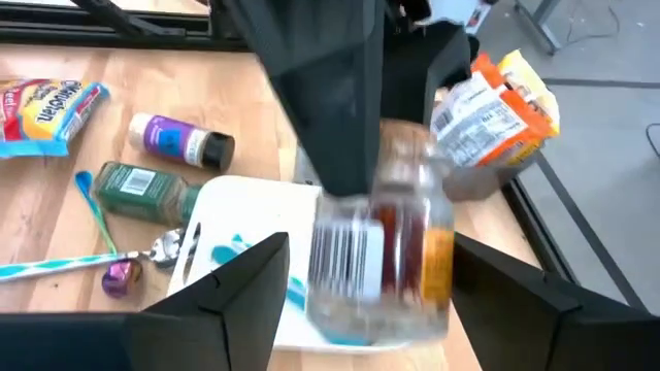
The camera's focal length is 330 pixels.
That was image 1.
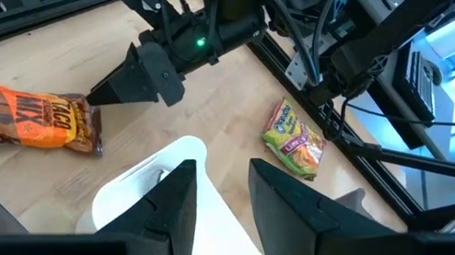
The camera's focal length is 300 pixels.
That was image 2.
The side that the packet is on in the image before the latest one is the left.
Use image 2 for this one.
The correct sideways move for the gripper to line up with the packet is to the left.
